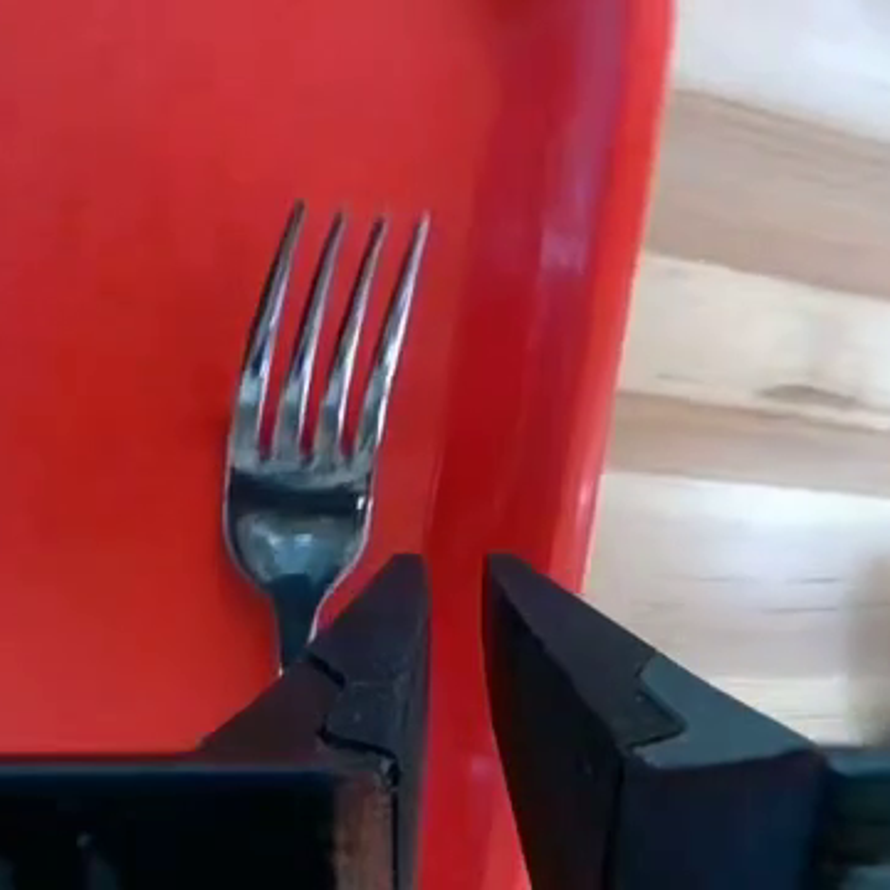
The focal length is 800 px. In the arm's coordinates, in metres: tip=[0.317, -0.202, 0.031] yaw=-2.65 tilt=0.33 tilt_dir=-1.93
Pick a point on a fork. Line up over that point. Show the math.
Fork: at (300, 478)
Spot straight below the gripper: (396, 522)
Gap right in the image ≈ -0.018 m
Gap up in the image ≈ 0.009 m
Image right, in the arm's axes = (cos(yaw), sin(yaw)) = (cos(-2.65), sin(-2.65)) = (-0.882, -0.472)
Image up, in the arm's axes = (-sin(yaw), cos(yaw)) = (0.472, -0.882)
Move = gap right × image right + gap up × image up = -0.018 × (-0.882, -0.472) + 0.009 × (0.472, -0.882) = (0.020, 0.001) m
Target = tip + move = (0.317, -0.202) + (0.020, 0.001) = (0.337, -0.201) m
Length of the move = √(0.020² + 0.001²) = 0.02002 m
Lined up before the move (within 0.02 m)? 0.02002 ≥ 0.02, so no
